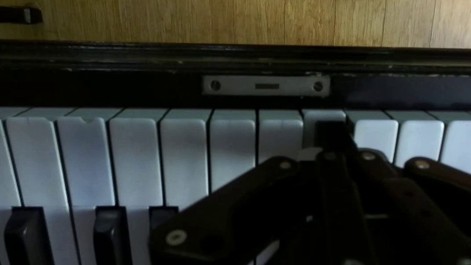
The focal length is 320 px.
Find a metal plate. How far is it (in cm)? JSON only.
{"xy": [267, 80], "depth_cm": 17.2}
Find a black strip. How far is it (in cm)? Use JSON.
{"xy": [426, 90], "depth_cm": 17.8}
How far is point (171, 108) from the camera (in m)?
0.172
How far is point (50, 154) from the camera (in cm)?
15.6
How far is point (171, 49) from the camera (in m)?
0.202
